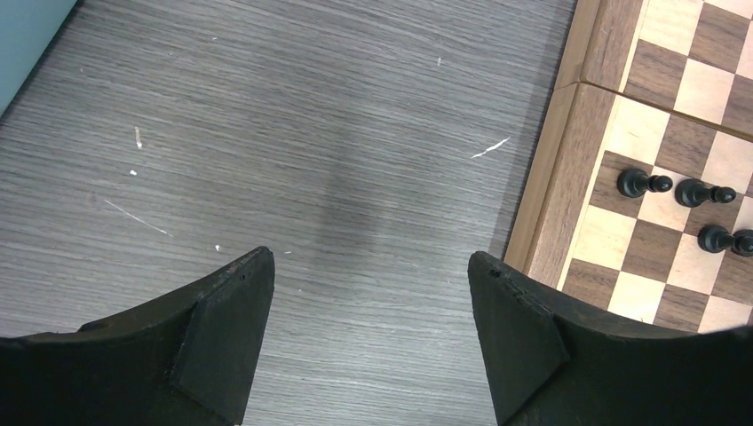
Question: How far laterally do the gripper fingers have to travel to be aligned with the black pawn at pixel 636,182? Use a full sentence.
Answer: The left-right offset of the black pawn at pixel 636,182 with respect to the end effector is 14 cm to the right.

Question: If the end effector travels 3 cm straight along where it's pointed, does it stop short of the black pawn at pixel 636,182?
Answer: Yep

